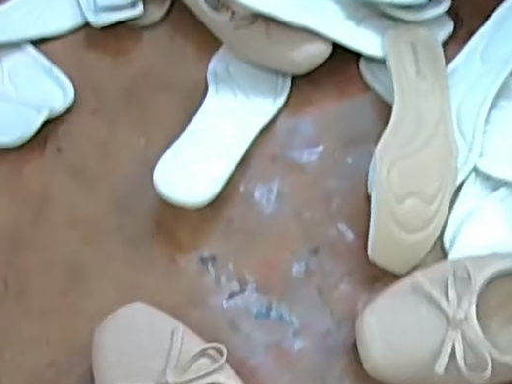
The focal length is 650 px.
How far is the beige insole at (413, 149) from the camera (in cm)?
52.7
